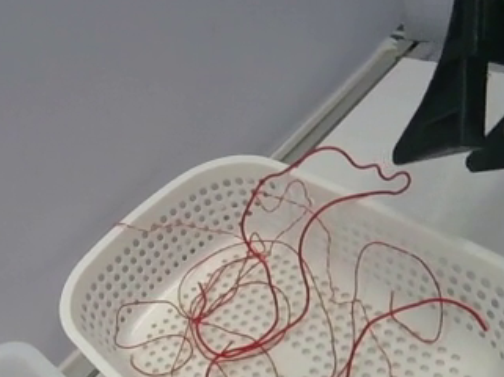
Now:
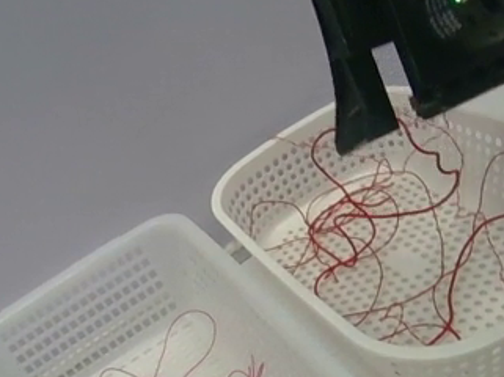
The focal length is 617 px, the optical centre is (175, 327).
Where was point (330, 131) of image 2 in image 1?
[182, 208]
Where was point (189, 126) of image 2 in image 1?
[19, 229]
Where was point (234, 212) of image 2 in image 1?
[88, 318]
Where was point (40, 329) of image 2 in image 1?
out of view
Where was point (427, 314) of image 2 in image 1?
out of view
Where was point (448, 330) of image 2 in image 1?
out of view
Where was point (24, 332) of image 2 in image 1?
out of view
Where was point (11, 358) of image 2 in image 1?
out of view
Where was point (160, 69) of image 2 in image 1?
out of view
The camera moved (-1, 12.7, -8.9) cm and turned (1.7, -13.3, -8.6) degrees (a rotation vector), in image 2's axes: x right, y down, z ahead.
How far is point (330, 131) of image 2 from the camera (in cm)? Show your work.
In image 1: (182, 208)
Lens distortion: small
Corrected for the turn = (182, 208) rotated by (-1.7, 13.3, 8.6) degrees = (344, 237)
Parallax in y = 237 - 131 = 106 px
Pixels from centre = 237 - 327 = -90 px
Depth = (focal length * move down - pixels from centre * move ahead) / parallax = (617 * 12.7 - (-90) * (-8.9)) / 106 = (7835.9 - 801) / 106 = 7034.9 / 106 = 66.4 cm
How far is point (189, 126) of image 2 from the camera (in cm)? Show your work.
In image 1: (19, 229)
Lens distortion: small
Corrected for the turn = (19, 229) rotated by (-1.7, 13.3, 8.6) degrees = (180, 239)
Parallax in y = 239 - 126 = 113 px
Pixels from centre = 239 - 327 = -88 px
Depth = (focal length * move down - pixels from centre * move ahead) / parallax = (617 * 12.7 - (-88) * (-8.9)) / 113 = (7835.9 - 783.2) / 113 = 7052.7 / 113 = 62.4 cm
